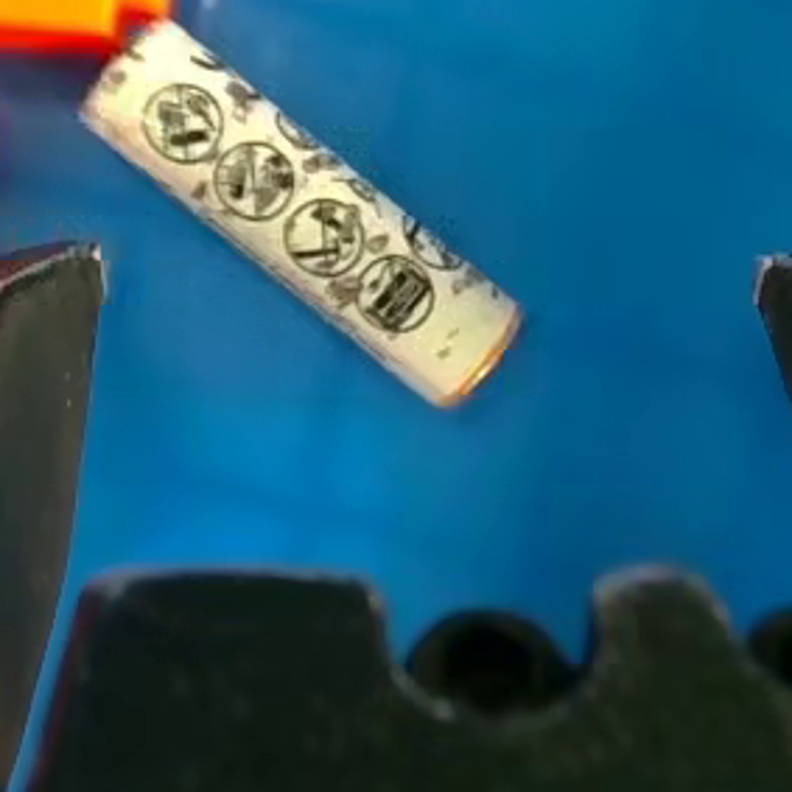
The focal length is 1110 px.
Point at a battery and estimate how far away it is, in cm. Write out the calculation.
Location: (166, 104)
Edges: (112, 59), (491, 368)
Size in pixels = √((491 - 112)² + (368 - 59)²) = 489 px
Actual size ≈ 5.0 cm
Depth = focal length · actual size / size in pixels = 1110 · 5.0 / 489 = 11.3 cm
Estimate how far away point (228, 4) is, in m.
0.121
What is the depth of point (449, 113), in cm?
12.3
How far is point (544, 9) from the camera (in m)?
0.124
